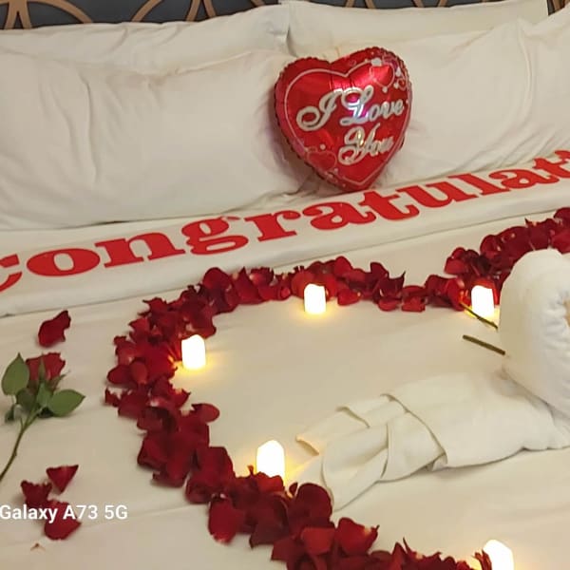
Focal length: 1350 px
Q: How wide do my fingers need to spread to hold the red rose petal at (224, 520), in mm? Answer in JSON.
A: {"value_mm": 45}
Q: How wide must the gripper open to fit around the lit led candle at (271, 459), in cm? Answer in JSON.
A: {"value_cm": 3.8}
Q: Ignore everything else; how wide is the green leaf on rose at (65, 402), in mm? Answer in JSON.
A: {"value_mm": 34}
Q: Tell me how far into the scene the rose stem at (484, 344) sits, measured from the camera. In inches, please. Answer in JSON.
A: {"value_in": 79.4}
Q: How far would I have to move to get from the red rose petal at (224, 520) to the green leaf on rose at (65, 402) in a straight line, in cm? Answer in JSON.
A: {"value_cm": 34.4}
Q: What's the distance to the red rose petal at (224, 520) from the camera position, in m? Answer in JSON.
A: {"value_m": 1.685}
